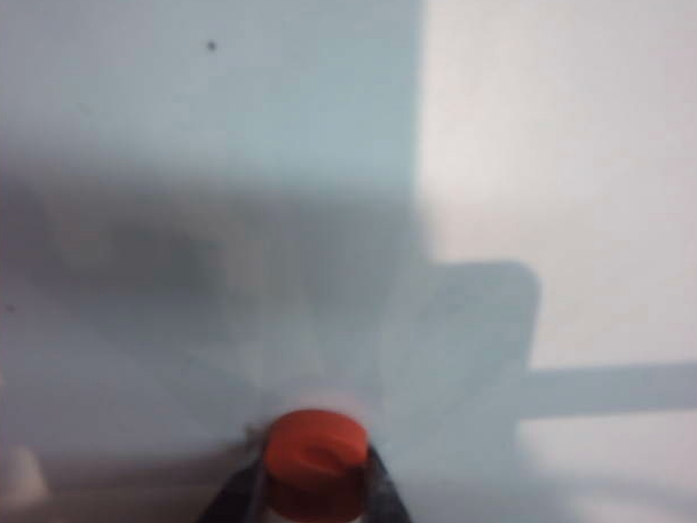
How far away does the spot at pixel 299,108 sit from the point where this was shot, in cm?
7.0
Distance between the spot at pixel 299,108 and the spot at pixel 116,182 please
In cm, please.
2.7
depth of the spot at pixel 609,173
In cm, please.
7.8
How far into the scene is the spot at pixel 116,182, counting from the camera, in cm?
7.3
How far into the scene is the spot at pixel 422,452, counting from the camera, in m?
0.101
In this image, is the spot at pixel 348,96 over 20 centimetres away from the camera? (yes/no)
no
